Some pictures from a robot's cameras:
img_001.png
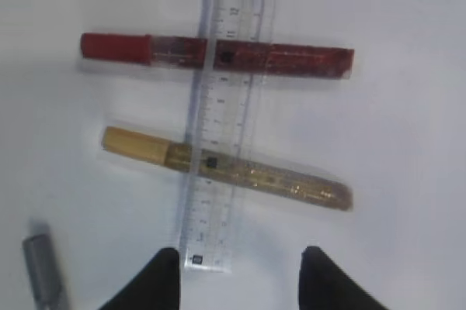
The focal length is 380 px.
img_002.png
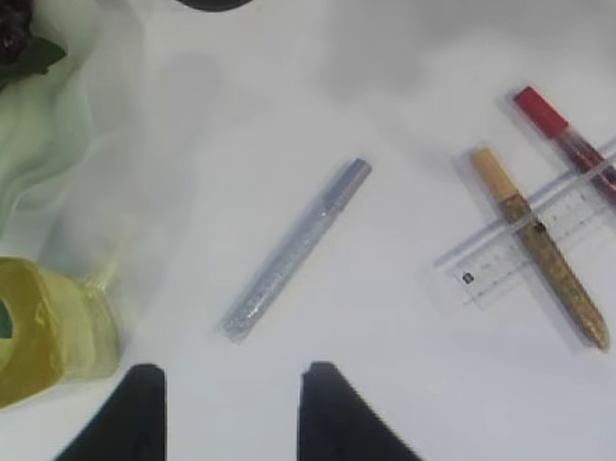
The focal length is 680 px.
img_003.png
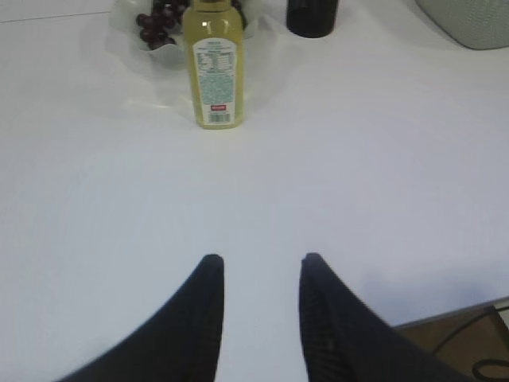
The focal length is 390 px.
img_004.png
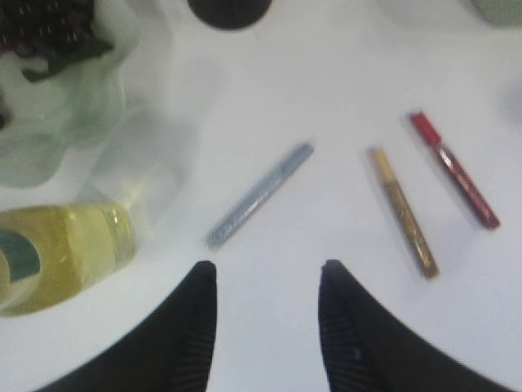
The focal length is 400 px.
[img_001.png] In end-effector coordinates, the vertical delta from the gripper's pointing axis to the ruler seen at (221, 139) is 18 millimeters up.
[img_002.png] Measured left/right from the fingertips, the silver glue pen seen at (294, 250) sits 40 millimeters to the right.
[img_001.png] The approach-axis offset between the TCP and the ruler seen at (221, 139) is 91 millimeters.
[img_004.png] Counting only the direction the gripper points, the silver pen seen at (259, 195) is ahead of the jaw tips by 225 millimeters.
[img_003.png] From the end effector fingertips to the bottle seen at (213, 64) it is 334 millimeters.
